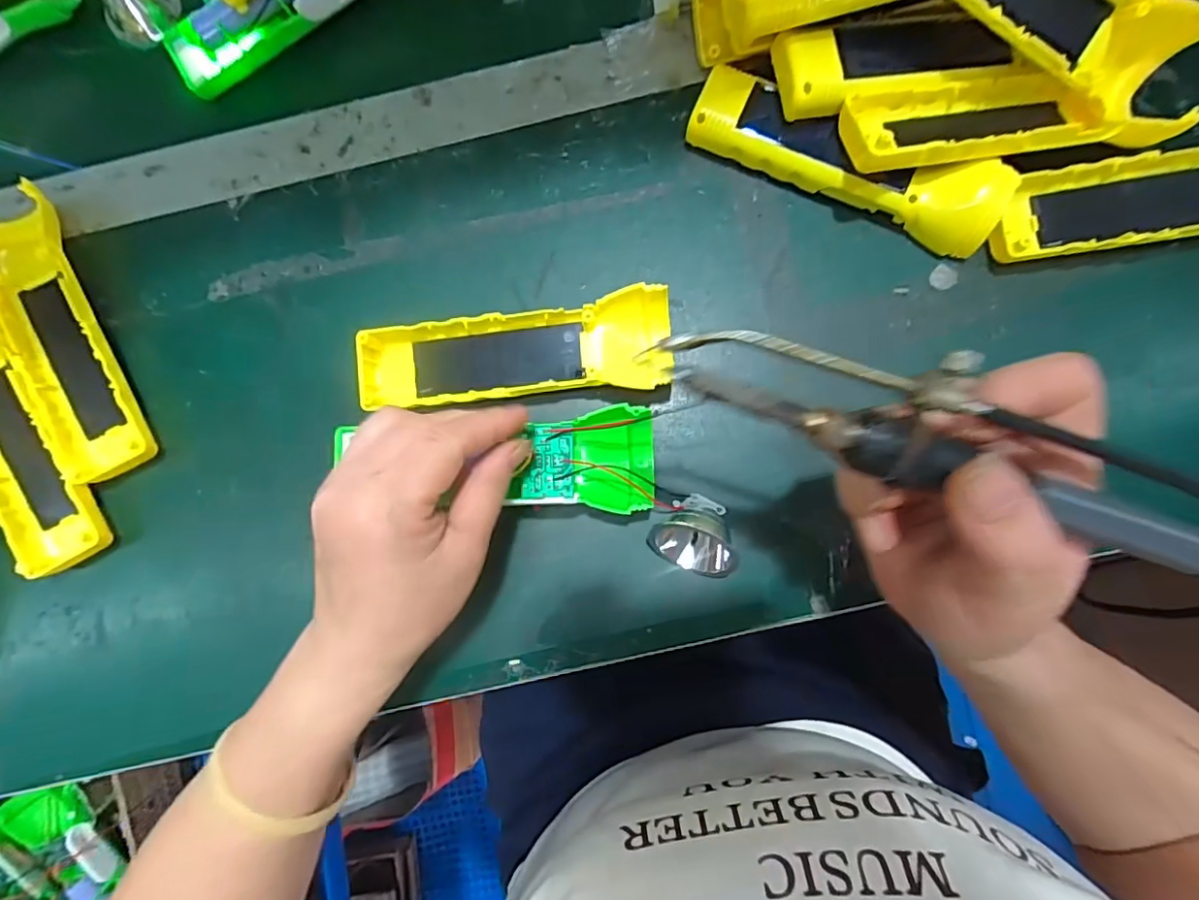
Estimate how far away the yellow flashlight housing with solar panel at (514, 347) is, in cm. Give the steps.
Endpoints: (355, 361), (670, 333)
Physical span ≈ 16.7 cm
Apparent span = √((670 - 355)² + (361 - 333)²) = 316 px
Focal length ≈ 560 px
Distance = focal length × physical span / apparent span = 560 × 16.7 / 316 = 29.6 cm
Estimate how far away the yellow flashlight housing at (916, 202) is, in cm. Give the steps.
Endpoints: (702, 88), (1001, 219)
Physical span ≈ 17.3 cm
Apparent span = √((1001 - 702)² + (219 - 88)²) = 326 px
Distance = focal length × physical span / apparent span = 560 × 17.3 / 326 = 29.7 cm
